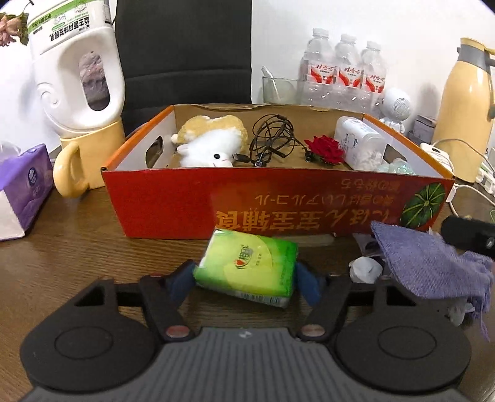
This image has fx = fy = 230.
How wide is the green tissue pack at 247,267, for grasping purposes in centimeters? My estimate is 5.9 cm.
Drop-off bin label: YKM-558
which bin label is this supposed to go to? YKM-558
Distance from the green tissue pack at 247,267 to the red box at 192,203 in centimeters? They're about 6.2 cm apart.
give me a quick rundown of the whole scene A black gripper is at a dark wooden table, with a green packet between its blue-tipped fingers. Behind it is an open cardboard box holding a plush toy, a black cable, a red flower and a bottle, with a greyish cloth to the right. Clear water bottles, a yellow mug and a yellow jug stand further back.
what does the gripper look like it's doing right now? Gripping a small green packet
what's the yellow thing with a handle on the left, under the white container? A mug
